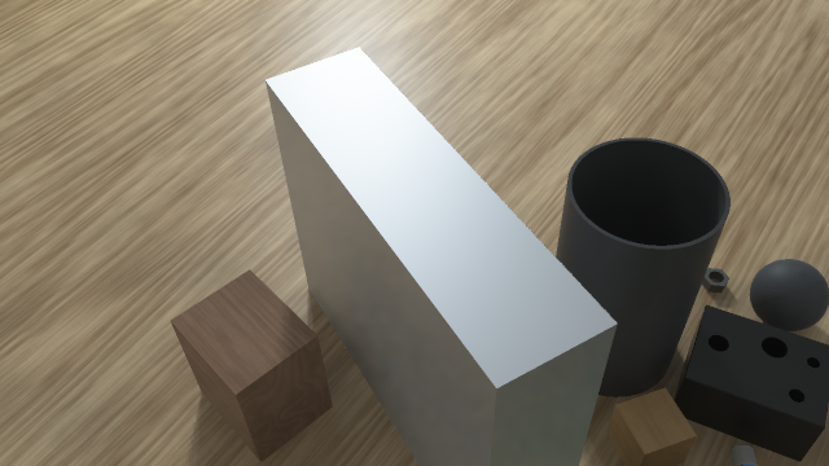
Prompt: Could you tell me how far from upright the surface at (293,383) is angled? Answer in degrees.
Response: 0

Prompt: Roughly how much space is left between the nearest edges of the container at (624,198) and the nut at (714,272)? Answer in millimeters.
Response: 38

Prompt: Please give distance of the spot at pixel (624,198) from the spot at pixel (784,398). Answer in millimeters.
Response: 121

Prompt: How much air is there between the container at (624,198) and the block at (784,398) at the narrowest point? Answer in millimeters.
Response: 7

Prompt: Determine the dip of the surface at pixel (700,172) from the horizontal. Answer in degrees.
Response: 90

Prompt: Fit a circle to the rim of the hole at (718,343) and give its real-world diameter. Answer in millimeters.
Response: 10

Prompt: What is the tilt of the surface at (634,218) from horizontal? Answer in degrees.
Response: 90

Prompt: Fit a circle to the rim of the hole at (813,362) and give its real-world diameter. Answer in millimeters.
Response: 6

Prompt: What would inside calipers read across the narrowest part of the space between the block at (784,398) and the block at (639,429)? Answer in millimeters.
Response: 8

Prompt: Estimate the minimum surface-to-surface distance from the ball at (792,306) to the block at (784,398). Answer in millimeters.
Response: 17

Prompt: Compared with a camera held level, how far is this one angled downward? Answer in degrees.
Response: 47

